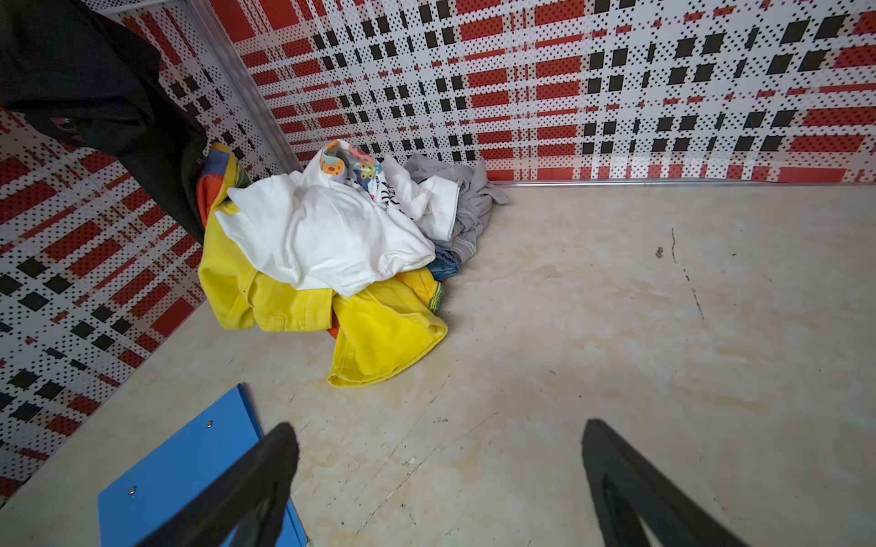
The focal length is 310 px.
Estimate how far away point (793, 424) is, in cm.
25.8
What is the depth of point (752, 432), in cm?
26.0
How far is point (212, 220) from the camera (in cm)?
32.0
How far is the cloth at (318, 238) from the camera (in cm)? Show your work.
True size ≈ 12.5 cm
Edges: (284, 281), (357, 191)
Size in the image = √((357 − 284)² + (281 − 191)²) = 116 px
Depth = focal length × true size ÷ size in the image = 310 × 12.5 ÷ 116 = 33.4 cm
